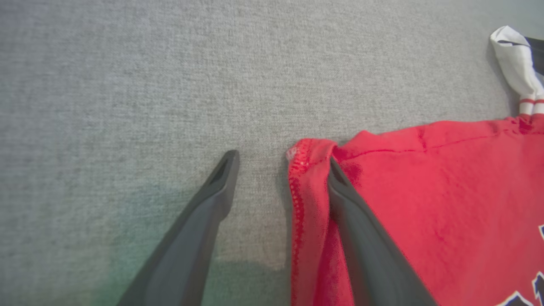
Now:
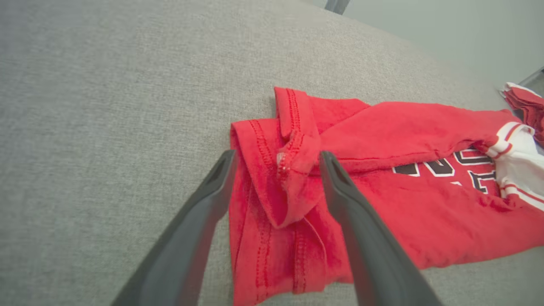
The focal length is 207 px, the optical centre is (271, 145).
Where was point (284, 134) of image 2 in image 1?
moved
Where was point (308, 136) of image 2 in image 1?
moved
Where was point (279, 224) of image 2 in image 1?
moved
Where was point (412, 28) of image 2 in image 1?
out of view
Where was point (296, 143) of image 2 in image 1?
moved
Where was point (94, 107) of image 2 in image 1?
out of view
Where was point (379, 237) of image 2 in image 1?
on the gripper
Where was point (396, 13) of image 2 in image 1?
out of view
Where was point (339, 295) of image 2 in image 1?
out of view
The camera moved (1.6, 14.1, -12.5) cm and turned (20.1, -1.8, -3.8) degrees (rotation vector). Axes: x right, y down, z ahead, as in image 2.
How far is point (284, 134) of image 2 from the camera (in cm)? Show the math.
Match in image 1: it moved, so can't triangulate
Depth by eye ≈ 14.3 cm
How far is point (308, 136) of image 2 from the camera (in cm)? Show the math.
Match in image 1: it moved, so can't triangulate
Depth by eye ≈ 14.0 cm
